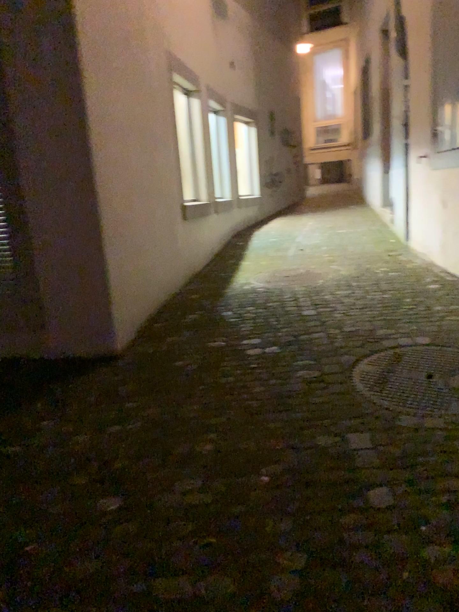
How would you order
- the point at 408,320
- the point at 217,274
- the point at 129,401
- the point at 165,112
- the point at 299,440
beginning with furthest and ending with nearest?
the point at 217,274, the point at 165,112, the point at 408,320, the point at 129,401, the point at 299,440

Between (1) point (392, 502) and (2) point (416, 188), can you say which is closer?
(1) point (392, 502)

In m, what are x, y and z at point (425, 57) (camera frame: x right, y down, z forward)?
(1.63, -2.00, 4.18)

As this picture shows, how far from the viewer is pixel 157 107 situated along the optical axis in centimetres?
406

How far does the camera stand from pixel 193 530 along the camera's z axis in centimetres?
165

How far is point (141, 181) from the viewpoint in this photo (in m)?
3.69

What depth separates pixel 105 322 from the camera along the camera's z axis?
3.13 m

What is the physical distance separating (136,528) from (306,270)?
131 inches

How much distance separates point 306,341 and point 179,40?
11.2 feet

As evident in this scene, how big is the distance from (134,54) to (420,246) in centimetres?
297

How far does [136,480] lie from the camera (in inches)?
76.7

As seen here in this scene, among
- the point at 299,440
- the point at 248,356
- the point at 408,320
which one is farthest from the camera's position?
the point at 408,320

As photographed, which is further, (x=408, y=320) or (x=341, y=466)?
(x=408, y=320)

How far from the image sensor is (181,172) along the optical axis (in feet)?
15.6

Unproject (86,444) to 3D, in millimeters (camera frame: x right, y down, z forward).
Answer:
(-624, 637, 2219)

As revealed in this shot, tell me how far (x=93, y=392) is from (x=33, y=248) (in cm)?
109

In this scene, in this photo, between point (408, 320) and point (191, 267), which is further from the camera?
point (191, 267)

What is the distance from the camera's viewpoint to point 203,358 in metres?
2.97

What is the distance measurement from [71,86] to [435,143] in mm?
2854

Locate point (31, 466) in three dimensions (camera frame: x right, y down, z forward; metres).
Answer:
(-0.84, 0.71, 2.15)

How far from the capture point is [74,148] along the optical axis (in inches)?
116

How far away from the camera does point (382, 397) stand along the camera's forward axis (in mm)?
2330

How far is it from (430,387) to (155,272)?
227 centimetres
